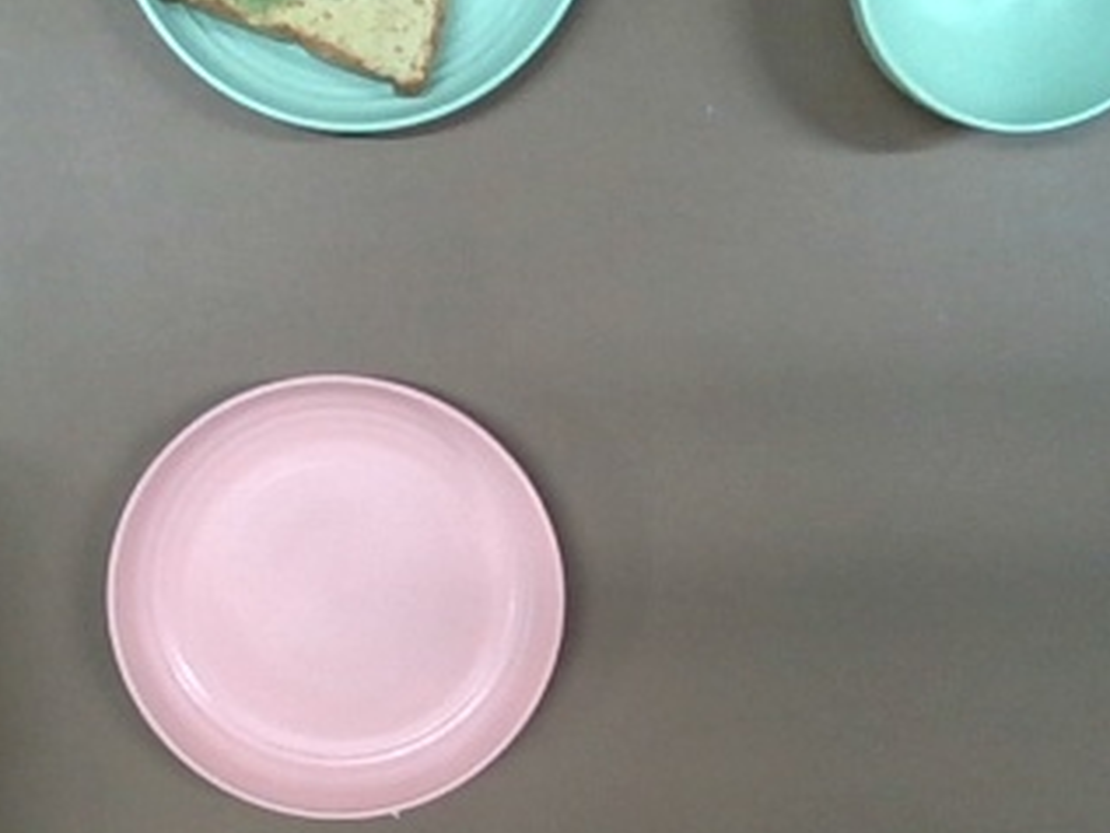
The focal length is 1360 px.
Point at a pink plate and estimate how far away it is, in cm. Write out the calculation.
Pixel: (334, 558)
Endpoints: (110, 596), (562, 596)
Span in pixels = 562 - 110 = 452 px
Real span ~ 19.9 cm
Depth = focal length * real span / span in pixels = 1360 * 19.9 / 452 = 59.9 cm
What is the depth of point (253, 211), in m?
0.581
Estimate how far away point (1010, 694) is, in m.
0.612
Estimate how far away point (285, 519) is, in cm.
60.4
